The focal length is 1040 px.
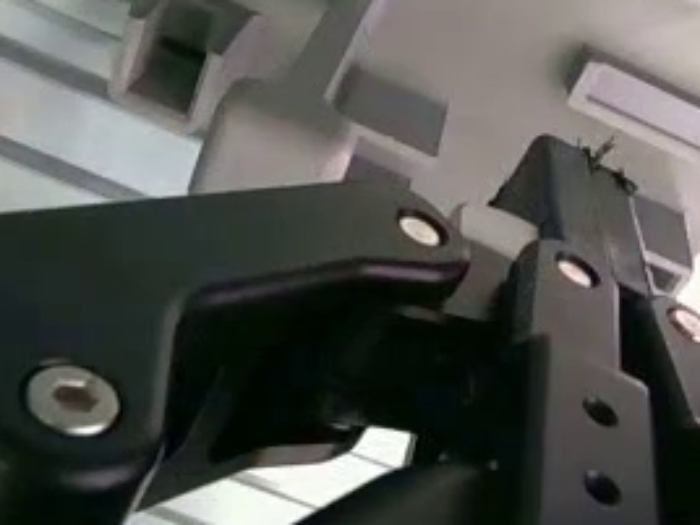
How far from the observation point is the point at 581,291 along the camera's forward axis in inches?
4.53

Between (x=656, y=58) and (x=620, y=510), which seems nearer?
(x=620, y=510)

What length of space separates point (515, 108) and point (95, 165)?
0.521 feet

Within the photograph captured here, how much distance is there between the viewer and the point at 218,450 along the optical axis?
0.106 metres

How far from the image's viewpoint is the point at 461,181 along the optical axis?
0.369 metres

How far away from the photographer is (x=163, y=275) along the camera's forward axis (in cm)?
9.0

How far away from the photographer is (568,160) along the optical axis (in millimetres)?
158

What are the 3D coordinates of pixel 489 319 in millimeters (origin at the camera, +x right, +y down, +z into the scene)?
(15, 6, 112)

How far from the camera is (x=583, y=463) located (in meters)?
0.084

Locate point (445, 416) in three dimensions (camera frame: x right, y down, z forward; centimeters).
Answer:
(1.0, 1.7, 11.1)

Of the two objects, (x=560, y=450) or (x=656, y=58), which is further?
(x=656, y=58)

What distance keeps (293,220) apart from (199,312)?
19 mm

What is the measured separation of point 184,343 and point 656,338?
5.7 cm

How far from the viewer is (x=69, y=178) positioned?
40.5cm

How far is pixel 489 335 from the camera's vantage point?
0.111 meters

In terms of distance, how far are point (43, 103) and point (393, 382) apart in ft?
1.012

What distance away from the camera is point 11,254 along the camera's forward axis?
3.35 inches

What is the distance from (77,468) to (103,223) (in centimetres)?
2.8

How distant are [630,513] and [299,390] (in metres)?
0.040

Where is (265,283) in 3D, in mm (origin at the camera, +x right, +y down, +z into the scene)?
(-7, 2, 96)
